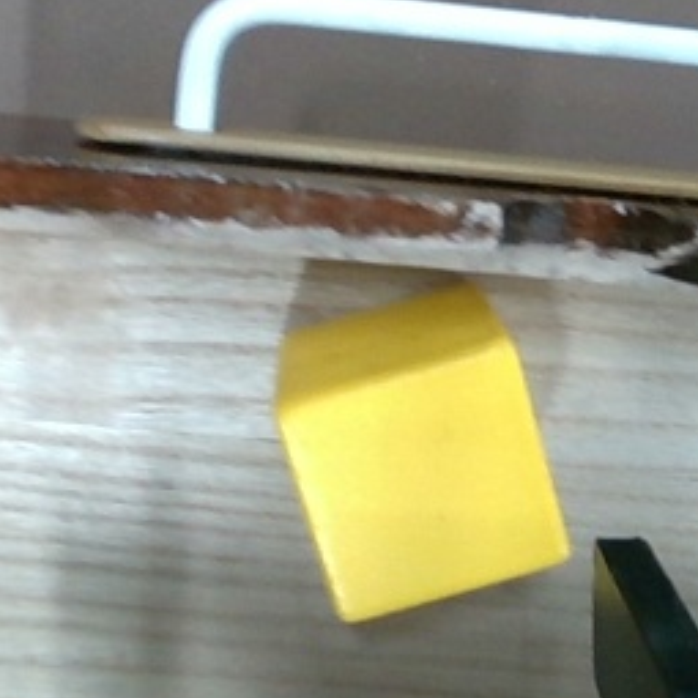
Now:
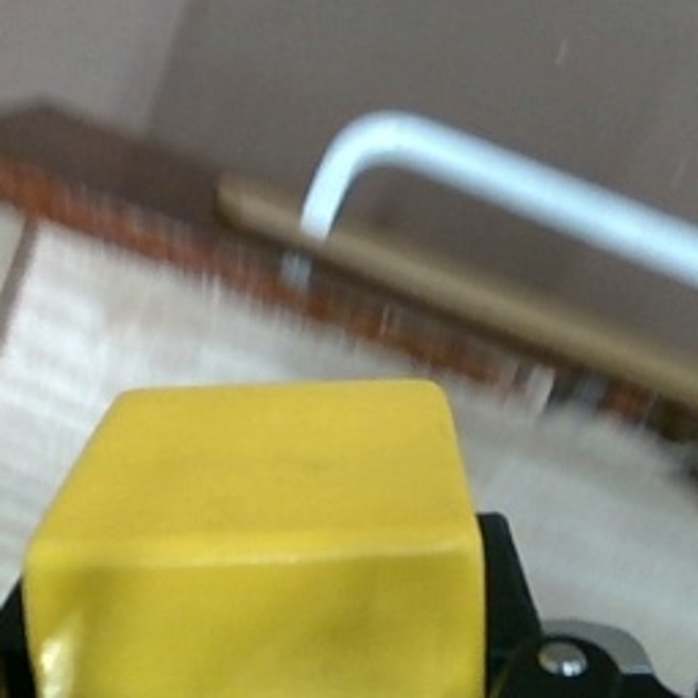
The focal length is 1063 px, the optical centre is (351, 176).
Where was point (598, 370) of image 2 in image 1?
[549, 191]
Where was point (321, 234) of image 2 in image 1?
[203, 127]
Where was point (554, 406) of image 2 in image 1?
[512, 239]
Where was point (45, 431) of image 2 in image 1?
out of view
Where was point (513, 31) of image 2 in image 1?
out of view
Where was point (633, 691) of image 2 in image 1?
on the gripper
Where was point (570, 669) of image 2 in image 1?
on the gripper
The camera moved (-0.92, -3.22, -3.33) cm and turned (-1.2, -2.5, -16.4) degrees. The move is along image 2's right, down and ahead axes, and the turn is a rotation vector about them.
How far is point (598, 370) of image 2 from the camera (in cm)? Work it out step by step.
Match in image 1: (549, 191)
Lens distortion: small
Without the rotation = (549, 191) rotated by (1.2, 2.5, 16.4) degrees = (587, 231)
Parallax in y = 231 − 370 = -139 px
Pixels from centre = 231 − 176 = 55 px
Depth = (focal length × move down − pixels from centre × move ahead) ÷ parallax = (1063 × (-3.22) − 55 × (-3.33)) ÷ (-139) = (-3422.86 − (-183.15)) ÷ (-139) = -3239.71 ÷ (-139) = 23.3 cm
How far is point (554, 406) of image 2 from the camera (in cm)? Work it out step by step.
Match in image 1: (512, 239)
Lens distortion: small
Without the rotation = (512, 239) rotated by (1.2, 2.5, 16.4) degrees = (537, 267)
Parallax in y = 267 − 406 = -139 px
Pixels from centre = 267 − 176 = 91 px
Depth = (focal length × move down − pixels from centre × move ahead) ÷ parallax = (1063 × (-3.22) − 91 × (-3.33)) ÷ (-139) = (-3422.86 − (-303.03)) ÷ (-139) = -3119.83 ÷ (-139) = 22.4 cm
